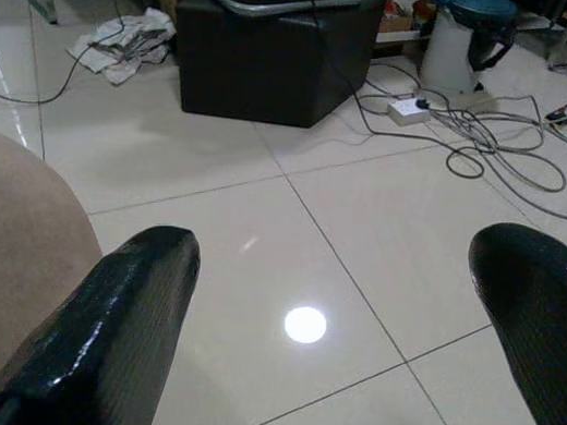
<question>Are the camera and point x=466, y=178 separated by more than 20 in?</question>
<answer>yes</answer>
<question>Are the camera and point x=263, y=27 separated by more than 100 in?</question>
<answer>no</answer>
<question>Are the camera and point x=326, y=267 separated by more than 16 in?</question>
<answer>yes</answer>
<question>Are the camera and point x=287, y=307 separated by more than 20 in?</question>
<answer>yes</answer>
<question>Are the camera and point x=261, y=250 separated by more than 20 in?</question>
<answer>yes</answer>
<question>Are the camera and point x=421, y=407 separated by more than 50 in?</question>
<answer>no</answer>
